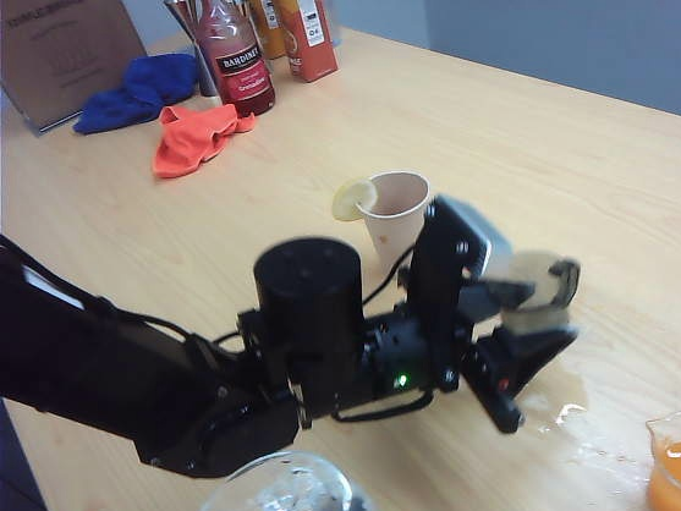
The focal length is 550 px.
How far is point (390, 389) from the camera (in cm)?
36.4
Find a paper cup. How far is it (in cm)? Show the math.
Location: (395, 219)
Edges: (375, 248), (410, 171)
Span in pixels = √((410 − 375)² + (248 − 171)²) = 85 px
True span ≈ 8.4 cm
Depth = focal length × true span ÷ span in pixels = 550 × 8.4 ÷ 85 = 54.4 cm
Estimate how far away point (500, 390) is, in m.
0.35
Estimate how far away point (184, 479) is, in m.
0.46
